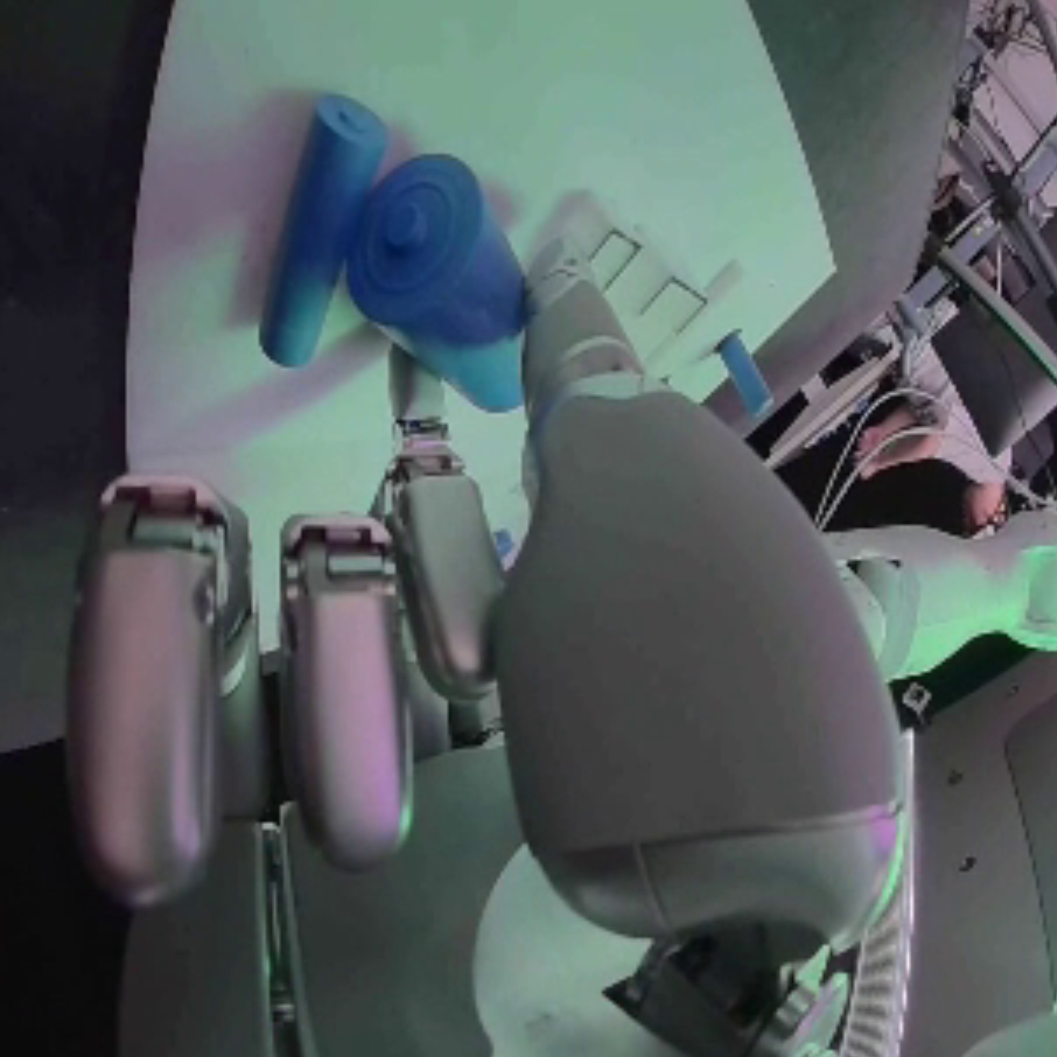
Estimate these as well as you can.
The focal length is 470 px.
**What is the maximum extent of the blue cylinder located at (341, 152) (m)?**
0.050 m

